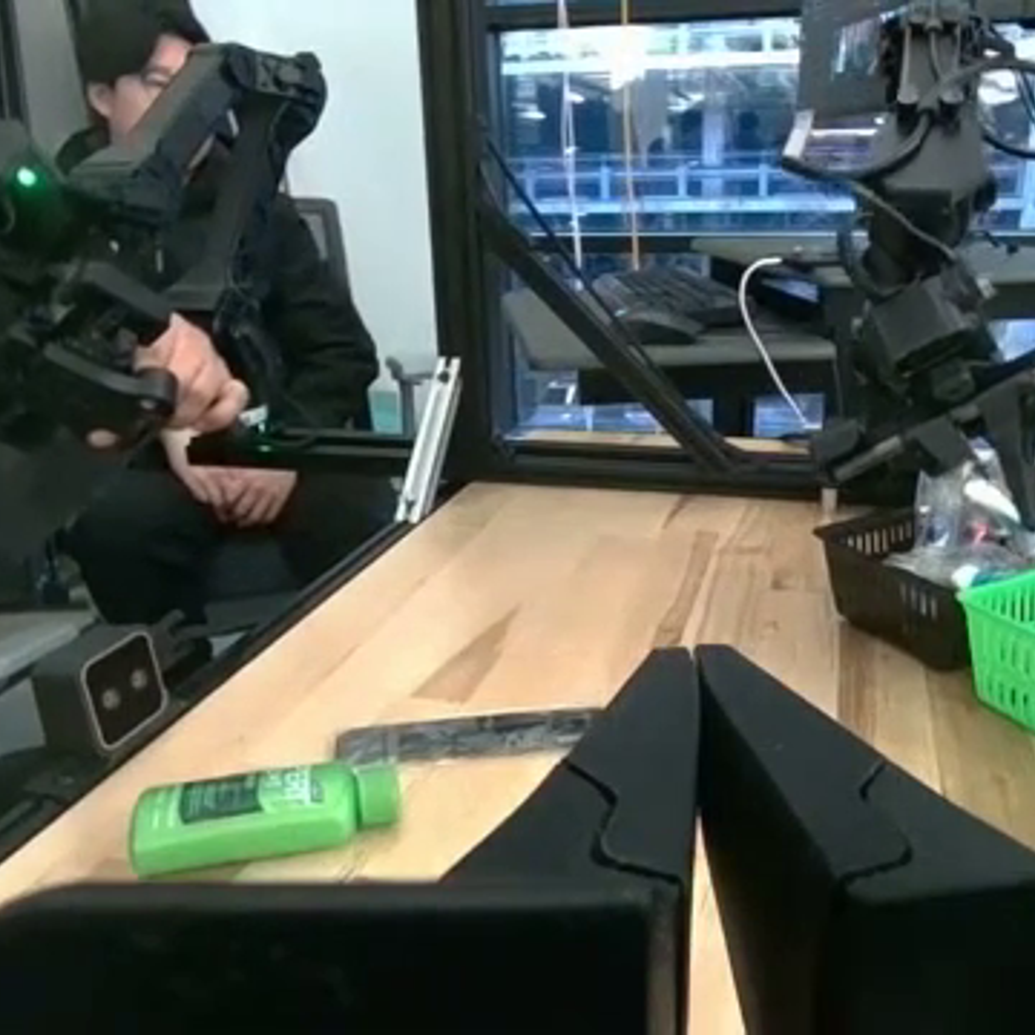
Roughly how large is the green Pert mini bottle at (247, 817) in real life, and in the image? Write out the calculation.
Real size ≈ 10.0 cm
Endpoints: (130, 835), (397, 794)
Size in the image = sqrt((397 - 130)^2 + (835 - 794)^2) = 270 px
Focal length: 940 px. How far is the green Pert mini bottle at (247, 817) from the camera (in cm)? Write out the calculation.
Distance = focal length * real size / size in the image = 940 * 10.0 / 270 = 34.8 cm
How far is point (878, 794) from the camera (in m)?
0.068
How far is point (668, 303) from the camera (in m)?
1.266
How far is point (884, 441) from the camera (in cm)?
53.8
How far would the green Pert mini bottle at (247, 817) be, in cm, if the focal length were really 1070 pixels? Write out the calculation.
Distance = focal length * real size / size in the image = 1070 * 10.0 / 270 = 39.6 cm
